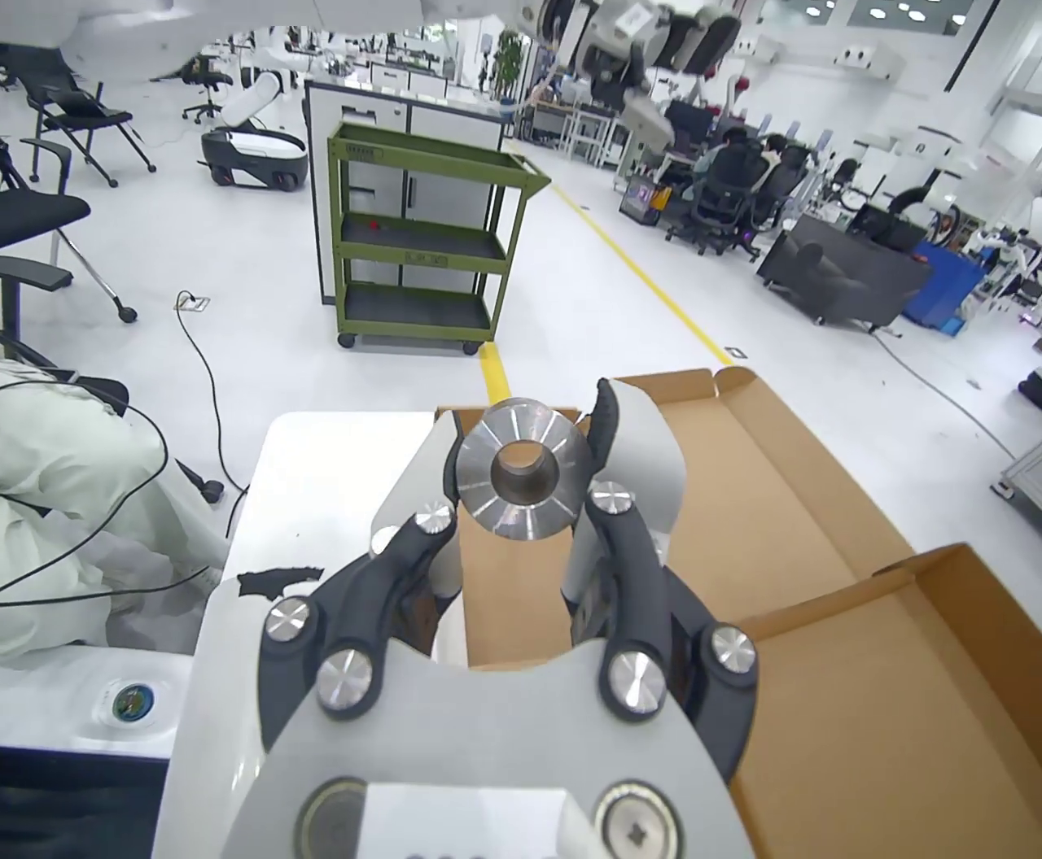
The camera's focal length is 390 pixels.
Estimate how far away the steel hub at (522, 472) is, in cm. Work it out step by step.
Real size ≈ 3.9 cm
Endpoints: (497, 535), (549, 407)
Size in pixels = √((549 − 497)² + (535 − 407)²) = 138 px
Depth = focal length × real size / size in pixels = 390 × 3.9 / 138 = 11.0 cm
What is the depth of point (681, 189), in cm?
362.1
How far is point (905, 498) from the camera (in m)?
1.65
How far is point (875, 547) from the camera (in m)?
0.38
